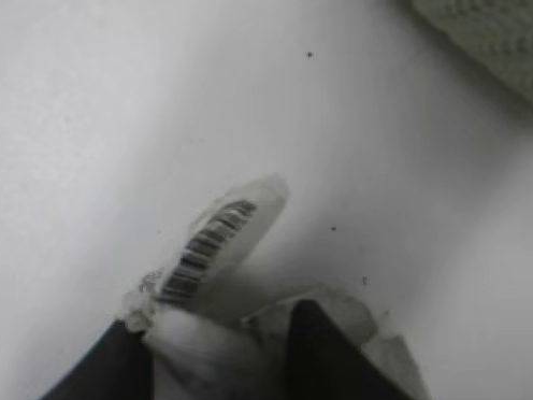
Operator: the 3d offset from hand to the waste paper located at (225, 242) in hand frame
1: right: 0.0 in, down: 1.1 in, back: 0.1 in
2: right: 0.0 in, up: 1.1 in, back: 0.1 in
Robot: 2
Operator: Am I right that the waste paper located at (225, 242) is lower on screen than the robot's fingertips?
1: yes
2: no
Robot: 2
